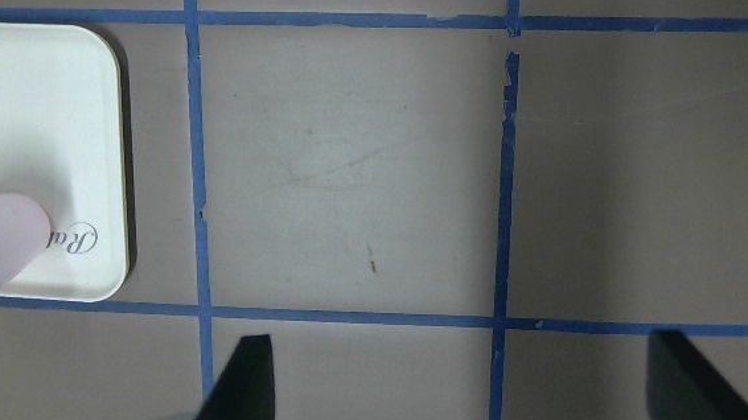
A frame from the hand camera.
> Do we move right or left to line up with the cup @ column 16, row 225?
left
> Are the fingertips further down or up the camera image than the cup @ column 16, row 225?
down
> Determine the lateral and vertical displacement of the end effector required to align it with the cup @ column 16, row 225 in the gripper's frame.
left 30.5 cm / down 4.9 cm
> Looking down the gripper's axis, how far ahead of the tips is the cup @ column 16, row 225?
28.6 cm
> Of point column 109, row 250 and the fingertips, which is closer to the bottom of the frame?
the fingertips
